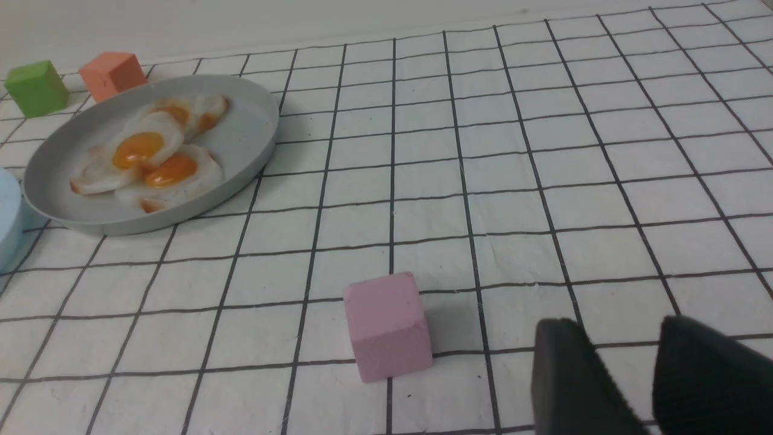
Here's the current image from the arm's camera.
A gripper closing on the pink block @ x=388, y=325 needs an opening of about 34 millimeters.
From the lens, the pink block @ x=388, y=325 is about 239 millimeters away.
